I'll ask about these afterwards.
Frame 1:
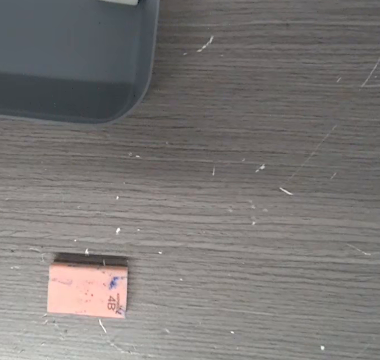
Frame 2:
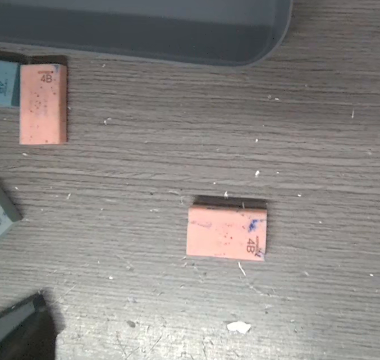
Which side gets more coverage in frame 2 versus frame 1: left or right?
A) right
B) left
B)
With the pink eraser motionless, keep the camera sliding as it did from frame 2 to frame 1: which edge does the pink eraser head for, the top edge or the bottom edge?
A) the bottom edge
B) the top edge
A)
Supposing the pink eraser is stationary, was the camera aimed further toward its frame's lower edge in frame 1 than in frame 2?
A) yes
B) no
B)
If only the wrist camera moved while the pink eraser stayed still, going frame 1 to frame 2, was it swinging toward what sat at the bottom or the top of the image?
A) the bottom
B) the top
A)
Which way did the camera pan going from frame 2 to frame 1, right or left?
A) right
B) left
A)
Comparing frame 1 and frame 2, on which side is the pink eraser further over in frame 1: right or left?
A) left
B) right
A)
